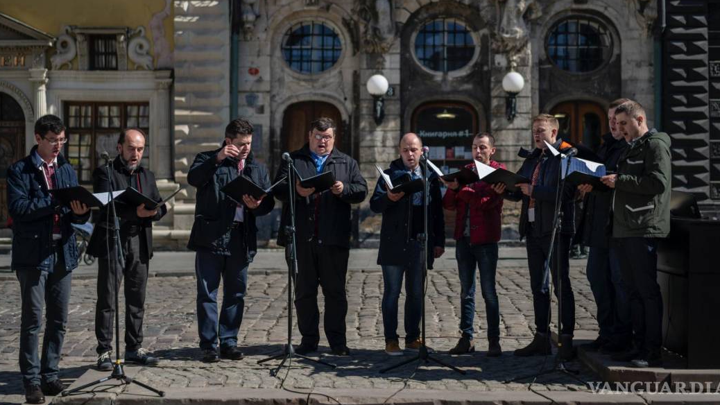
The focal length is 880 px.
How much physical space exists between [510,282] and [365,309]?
10.9ft

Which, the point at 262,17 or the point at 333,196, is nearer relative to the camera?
the point at 333,196

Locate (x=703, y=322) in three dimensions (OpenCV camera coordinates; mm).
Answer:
(2554, 891, 6541)

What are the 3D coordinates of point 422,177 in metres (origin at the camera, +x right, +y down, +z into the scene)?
(0.56, -0.23, 7.88)

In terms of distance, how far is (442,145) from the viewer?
2011 centimetres

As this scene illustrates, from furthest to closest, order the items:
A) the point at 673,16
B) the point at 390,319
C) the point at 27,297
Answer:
the point at 673,16, the point at 390,319, the point at 27,297

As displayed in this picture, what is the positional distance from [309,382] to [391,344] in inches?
52.4

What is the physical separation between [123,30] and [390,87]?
619cm

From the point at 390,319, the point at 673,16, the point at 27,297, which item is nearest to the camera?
the point at 27,297

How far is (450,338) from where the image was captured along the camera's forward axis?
28.9ft

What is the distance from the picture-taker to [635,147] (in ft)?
22.5

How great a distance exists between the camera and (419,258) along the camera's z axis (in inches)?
318

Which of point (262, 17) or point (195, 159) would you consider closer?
point (195, 159)

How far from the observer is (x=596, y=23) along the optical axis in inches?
801

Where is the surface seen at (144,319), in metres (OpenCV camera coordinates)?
(-2.48, 1.34, 10.18)

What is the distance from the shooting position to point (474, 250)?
26.2 feet

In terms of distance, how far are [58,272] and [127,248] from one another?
0.80m

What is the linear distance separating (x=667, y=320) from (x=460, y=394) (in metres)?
2.00

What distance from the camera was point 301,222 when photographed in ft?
26.4

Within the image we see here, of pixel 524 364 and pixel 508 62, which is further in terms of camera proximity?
pixel 508 62

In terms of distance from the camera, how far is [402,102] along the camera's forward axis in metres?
20.1

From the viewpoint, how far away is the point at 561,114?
20.3 metres

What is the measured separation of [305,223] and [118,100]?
13589mm
